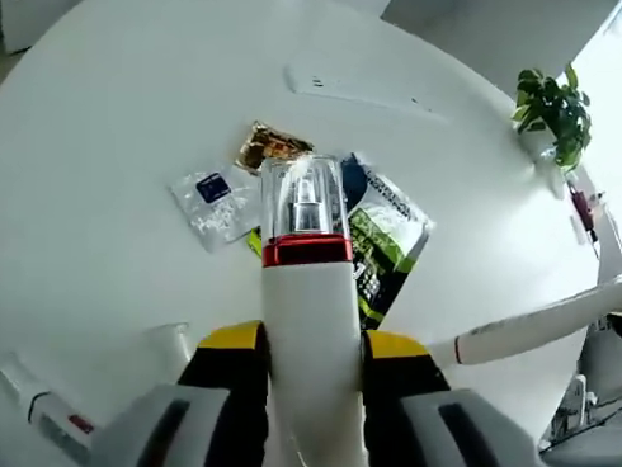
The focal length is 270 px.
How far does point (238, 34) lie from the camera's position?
12.38 inches

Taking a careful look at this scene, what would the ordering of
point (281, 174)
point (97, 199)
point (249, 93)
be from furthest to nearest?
point (249, 93) → point (97, 199) → point (281, 174)

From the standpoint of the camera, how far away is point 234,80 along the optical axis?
26.1cm

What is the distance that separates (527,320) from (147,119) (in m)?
0.337

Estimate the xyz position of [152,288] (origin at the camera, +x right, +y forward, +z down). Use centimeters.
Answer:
(-10.1, 14.8, 3.8)

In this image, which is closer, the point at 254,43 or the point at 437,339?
the point at 437,339

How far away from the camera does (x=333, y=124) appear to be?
11.14 inches

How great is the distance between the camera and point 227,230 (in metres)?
0.185

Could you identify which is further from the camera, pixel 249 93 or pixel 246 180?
pixel 249 93

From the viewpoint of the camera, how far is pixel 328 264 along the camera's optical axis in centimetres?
9.8

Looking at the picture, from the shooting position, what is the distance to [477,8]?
5.056 feet

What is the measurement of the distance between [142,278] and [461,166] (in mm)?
424

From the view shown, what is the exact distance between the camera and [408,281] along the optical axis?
22.3 cm

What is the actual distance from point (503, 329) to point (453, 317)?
0.088m

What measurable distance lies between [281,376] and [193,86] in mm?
277

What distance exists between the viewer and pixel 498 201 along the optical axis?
0.368 metres

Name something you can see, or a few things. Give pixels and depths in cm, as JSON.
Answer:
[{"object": "white bottle", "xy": [310, 335], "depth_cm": 9.2}]

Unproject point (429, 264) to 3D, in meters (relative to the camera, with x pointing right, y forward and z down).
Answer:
(0.115, 0.242, 0.032)
